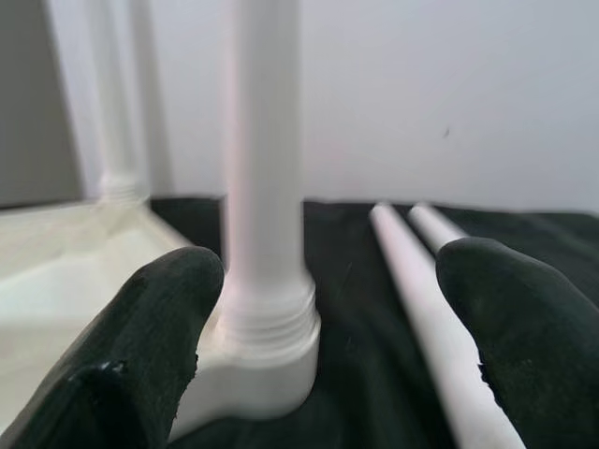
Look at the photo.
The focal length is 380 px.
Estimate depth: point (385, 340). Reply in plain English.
Somewhere near 0.214 m.
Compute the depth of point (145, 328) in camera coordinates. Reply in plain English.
It's about 0.064 m away.
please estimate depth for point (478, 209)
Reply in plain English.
Depth: 0.481 m.
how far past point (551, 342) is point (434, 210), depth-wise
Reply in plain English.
Point (434, 210) sits 0.403 m further back.
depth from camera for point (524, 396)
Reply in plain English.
Close to 0.068 m.
